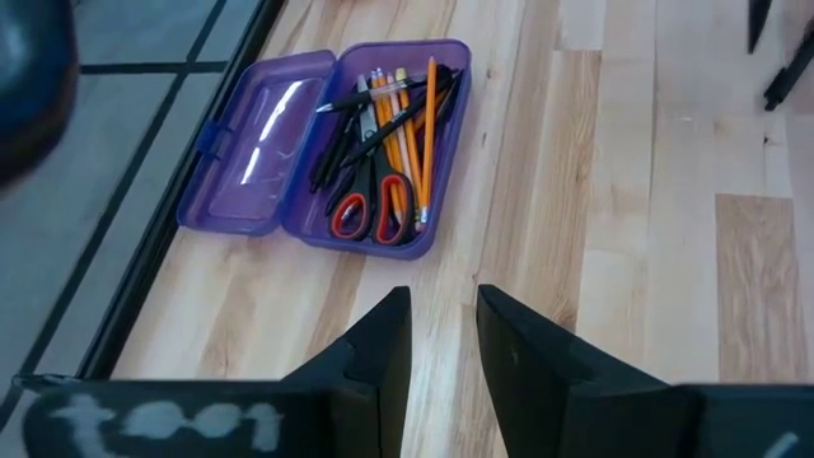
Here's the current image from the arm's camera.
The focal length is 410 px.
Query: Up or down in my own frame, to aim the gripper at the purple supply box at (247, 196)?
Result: Down.
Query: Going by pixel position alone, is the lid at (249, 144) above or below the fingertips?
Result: Above.
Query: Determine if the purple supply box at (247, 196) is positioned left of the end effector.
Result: Yes.
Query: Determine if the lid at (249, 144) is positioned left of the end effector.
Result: Yes.
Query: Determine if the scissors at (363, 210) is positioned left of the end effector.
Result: Yes.
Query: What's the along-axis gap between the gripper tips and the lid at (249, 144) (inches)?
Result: 14.4 inches.
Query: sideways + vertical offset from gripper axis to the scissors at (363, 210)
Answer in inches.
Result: Left: 2.1 inches, down: 2.0 inches.
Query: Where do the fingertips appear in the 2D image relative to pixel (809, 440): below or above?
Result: Above.
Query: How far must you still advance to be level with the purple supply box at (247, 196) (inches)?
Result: 12.4 inches.
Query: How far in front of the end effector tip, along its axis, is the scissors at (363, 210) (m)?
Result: 0.255 metres.
